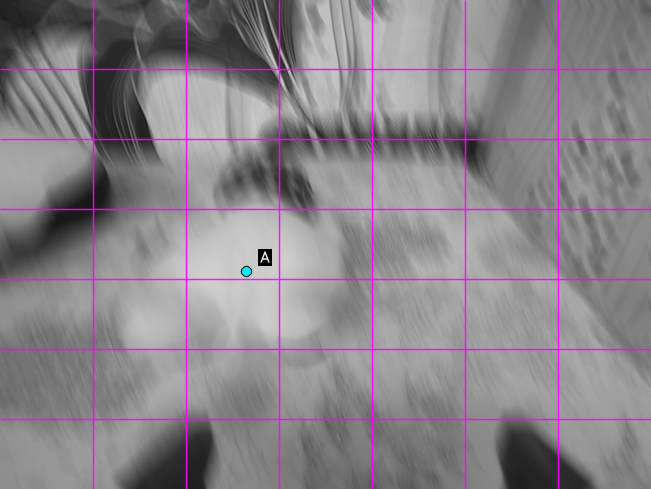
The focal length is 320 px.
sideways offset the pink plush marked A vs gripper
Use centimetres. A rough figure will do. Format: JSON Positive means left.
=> {"left_cm": 6}
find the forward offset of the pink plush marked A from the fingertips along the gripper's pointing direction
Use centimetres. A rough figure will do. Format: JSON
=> {"value_cm": 8}
